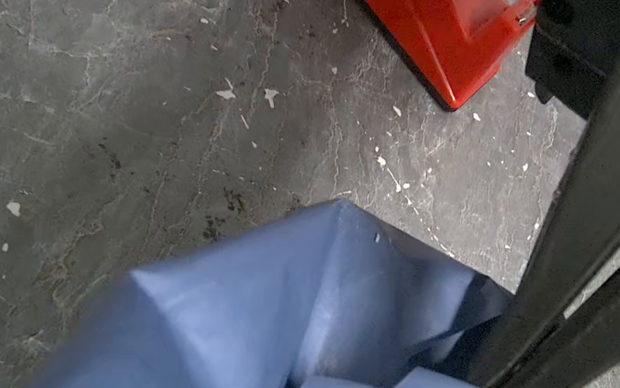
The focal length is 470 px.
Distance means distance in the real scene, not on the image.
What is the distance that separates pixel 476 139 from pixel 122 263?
22.5cm

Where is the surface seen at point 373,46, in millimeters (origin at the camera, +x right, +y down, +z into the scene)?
(42, -86, 310)

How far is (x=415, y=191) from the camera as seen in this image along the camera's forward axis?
0.279m

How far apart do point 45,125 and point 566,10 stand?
0.717ft

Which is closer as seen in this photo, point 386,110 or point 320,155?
point 320,155

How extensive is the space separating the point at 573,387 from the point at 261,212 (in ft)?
0.591

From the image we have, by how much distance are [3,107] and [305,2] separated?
0.560 feet

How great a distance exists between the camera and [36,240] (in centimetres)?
21.1

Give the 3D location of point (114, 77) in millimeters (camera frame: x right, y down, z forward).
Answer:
(-94, -51, 250)

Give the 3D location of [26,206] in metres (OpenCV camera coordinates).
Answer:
(-0.121, 0.007, 0.216)

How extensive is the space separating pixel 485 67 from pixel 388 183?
0.282 ft

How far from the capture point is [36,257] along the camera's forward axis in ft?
0.685

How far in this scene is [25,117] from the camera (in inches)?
9.05

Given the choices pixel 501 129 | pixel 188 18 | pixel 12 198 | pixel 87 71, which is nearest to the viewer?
pixel 12 198

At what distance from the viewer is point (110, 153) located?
0.235 m

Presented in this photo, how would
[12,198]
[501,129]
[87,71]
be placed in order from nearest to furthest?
[12,198]
[87,71]
[501,129]

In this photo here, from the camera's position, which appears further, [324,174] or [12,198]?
[324,174]

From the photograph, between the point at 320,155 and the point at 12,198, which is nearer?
the point at 12,198

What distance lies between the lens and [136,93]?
0.250 m

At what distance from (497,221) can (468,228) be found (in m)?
0.024

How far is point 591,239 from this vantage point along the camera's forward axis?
8.7cm

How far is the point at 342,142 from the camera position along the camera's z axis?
27.6 cm

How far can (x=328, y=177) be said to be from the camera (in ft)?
0.868
